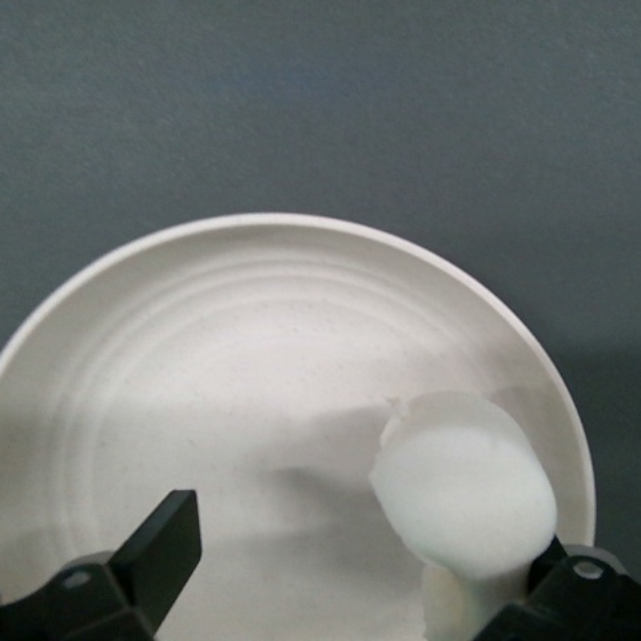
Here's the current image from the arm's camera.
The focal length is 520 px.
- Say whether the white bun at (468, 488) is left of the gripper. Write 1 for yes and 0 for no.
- 0
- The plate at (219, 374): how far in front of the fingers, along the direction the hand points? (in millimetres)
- 19 mm
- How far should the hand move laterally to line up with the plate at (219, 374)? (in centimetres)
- left by 4.7 cm
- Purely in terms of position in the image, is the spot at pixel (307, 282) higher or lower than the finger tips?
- higher
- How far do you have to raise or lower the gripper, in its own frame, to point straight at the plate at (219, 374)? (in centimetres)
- up by 4.4 cm
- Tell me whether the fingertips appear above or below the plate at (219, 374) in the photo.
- below
